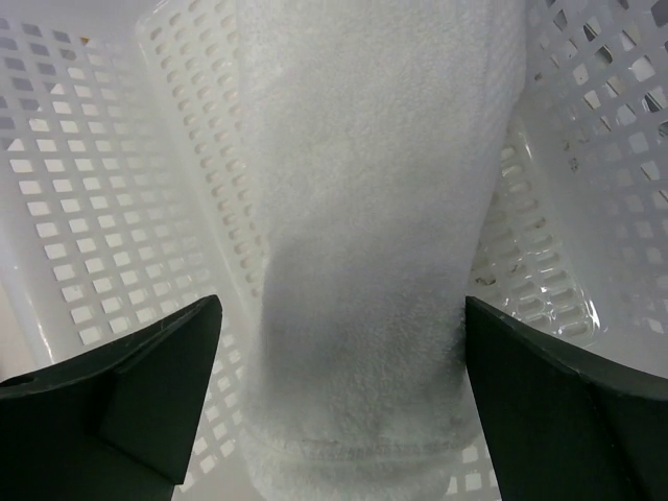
The white perforated plastic basket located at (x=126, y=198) lies ahead of the gripper tips, along the gripper axis, by 3.2 in.
Ignoring sideways offset, the white towel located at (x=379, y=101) is ahead of the fingertips along the tool axis by 1.3 in.
Laterally, the white perforated plastic basket lies away from the gripper tips by 4.5 in to the left.
The off-center distance of the white towel from the gripper centerline is 0.5 in to the right.
